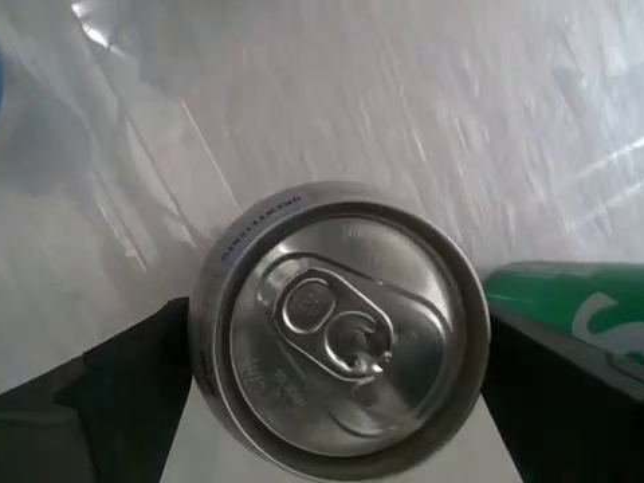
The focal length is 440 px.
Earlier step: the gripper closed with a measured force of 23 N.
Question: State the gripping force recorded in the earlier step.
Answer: 23 N

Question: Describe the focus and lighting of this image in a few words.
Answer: Slightly soft focus, dim lighting

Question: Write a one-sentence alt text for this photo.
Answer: A top-down view of a silver can between two dark gripper fingers, with a green object beside it on a shiny plastic-like surface.

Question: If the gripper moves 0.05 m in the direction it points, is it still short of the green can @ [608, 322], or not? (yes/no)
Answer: No.

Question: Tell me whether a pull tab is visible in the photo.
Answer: Yes, a pull tab is visible.

